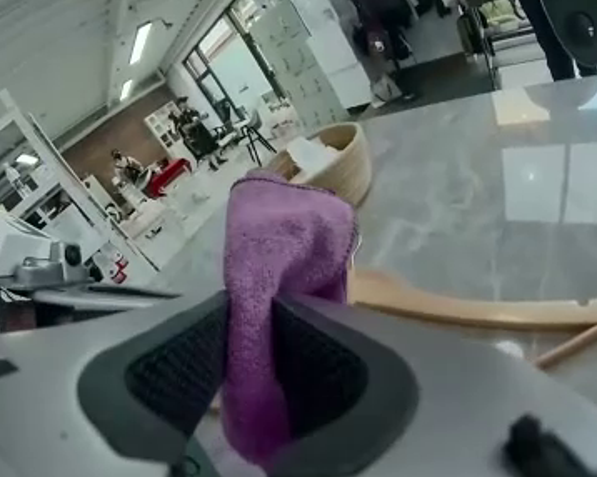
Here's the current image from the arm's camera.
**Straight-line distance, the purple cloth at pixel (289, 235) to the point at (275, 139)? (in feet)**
14.6 ft

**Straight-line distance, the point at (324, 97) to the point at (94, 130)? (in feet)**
13.9 ft

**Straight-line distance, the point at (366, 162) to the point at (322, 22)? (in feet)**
9.2 ft

